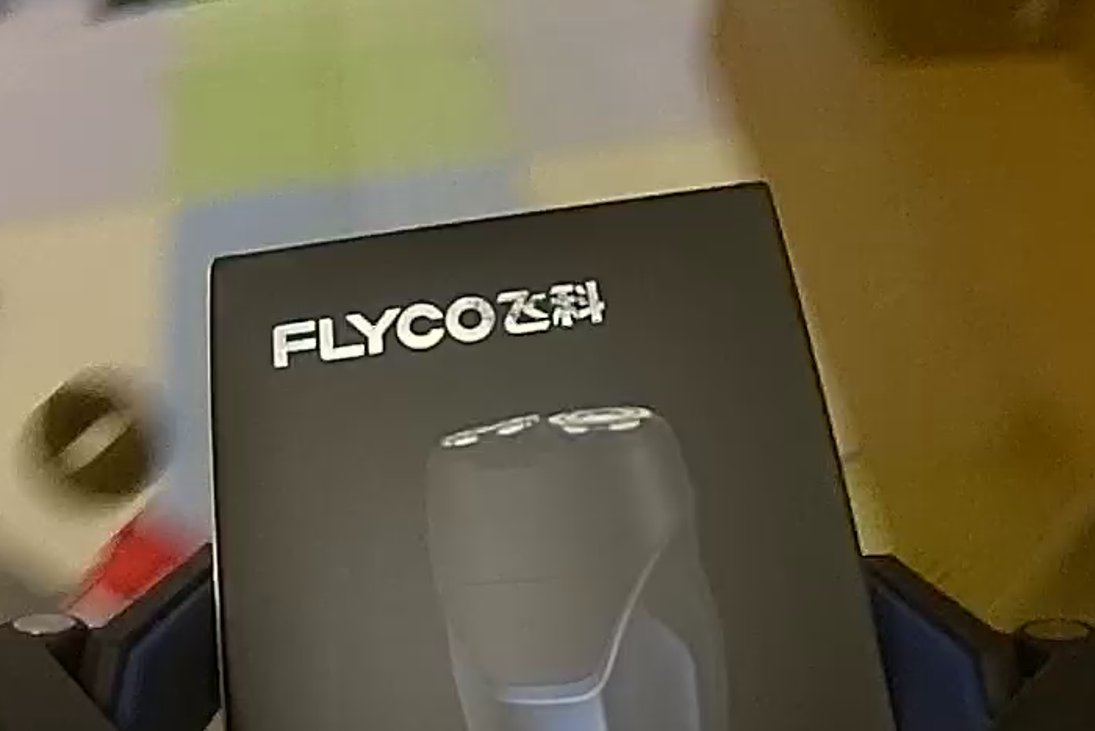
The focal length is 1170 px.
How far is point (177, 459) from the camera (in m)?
0.380
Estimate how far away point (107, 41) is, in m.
0.529
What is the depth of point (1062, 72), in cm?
57.1
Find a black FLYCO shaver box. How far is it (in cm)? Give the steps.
Position in the image: (538, 545)
Opposite edges: (219, 621), (854, 538)
Apparent span = sqrt((854 - 219)^2 + (621 - 538)^2) = 640 px
Physical span ≈ 7.5 cm
Distance = focal length * physical span / apparent span = 1170 * 7.5 / 640 = 13.7 cm
